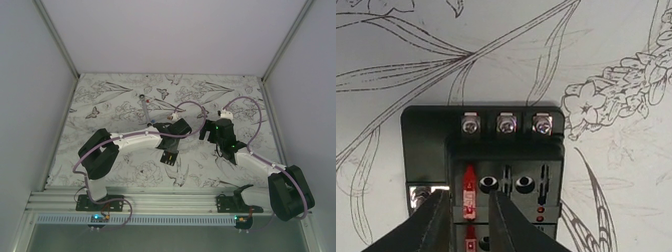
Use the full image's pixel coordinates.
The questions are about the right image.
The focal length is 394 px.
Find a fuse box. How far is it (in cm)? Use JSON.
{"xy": [498, 154], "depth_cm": 16.3}
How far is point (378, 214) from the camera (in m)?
0.196
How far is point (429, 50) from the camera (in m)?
0.162
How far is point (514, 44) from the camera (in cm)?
16.0
